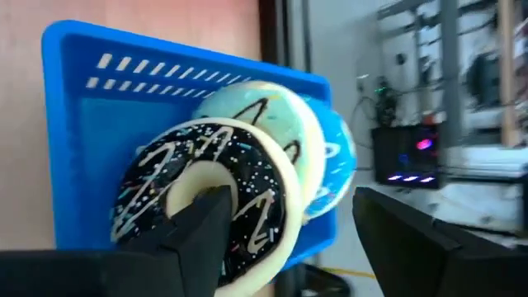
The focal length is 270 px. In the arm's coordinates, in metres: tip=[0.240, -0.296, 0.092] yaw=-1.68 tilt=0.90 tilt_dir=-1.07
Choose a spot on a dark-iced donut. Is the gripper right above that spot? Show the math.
Dark-iced donut: pixel (247, 186)
Spot straight below the gripper: (291, 196)
Gap right in the picture ≈ -0.016 m
Gap up in the picture ≈ 0.004 m
Picture right, in the arm's axes = (cos(yaw), sin(yaw)) = (cos(-1.68), sin(-1.68)) = (-0.109, -0.994)
Picture up, in the arm's axes = (-sin(yaw), cos(yaw)) = (0.994, -0.109)
Move = gap right × picture right + gap up × picture up = -0.016 × (-0.109, -0.994) + 0.004 × (0.994, -0.109) = (0.006, 0.015) m
Goal = tip + move = (0.240, -0.296) + (0.006, 0.015) = (0.246, -0.281) m
Length of the move = √(0.006² + 0.015²) = 0.016 m
Lined up (within 0.02 m)? 0.016 < 0.02, so yes
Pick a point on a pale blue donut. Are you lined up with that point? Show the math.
Pale blue donut: pixel (294, 124)
Spot straight below the gripper: (291, 196)
Gap right in the picture ≈ 0.014 m
Gap up in the picture ≈ 0.033 m
Picture right, in the arm's axes = (cos(yaw), sin(yaw)) = (cos(-1.68), sin(-1.68)) = (-0.109, -0.994)
Picture up, in the arm's axes = (-sin(yaw), cos(yaw)) = (0.994, -0.109)
Move = gap right × picture right + gap up × picture up = 0.014 × (-0.109, -0.994) + 0.033 × (0.994, -0.109) = (0.031, -0.018) m
Goal = tip + move = (0.240, -0.296) + (0.031, -0.018) = (0.271, -0.314) m
Length of the move = √(0.031² + (-0.018)²) = 0.036 m
Lined up (within 0.02 m)? 0.036 ≥ 0.02, so no
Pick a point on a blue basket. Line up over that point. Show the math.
Blue basket: pixel (82, 124)
Spot straight below the gripper: (291, 196)
Gap right in the picture ≈ -0.056 m
Gap up in the picture ≈ 0.034 m
Picture right, in the arm's axes = (cos(yaw), sin(yaw)) = (cos(-1.68), sin(-1.68)) = (-0.109, -0.994)
Picture up, in the arm's axes = (-sin(yaw), cos(yaw)) = (0.994, -0.109)
Move = gap right × picture right + gap up × picture up = -0.056 × (-0.109, -0.994) + 0.034 × (0.994, -0.109) = (0.040, 0.052) m
Goal = tip + move = (0.240, -0.296) + (0.040, 0.052) = (0.280, -0.244) m
Length of the move = √(0.040² + 0.052²) = 0.066 m
Lined up before the move (within 0.02 m)? 0.066 ≥ 0.02, so no
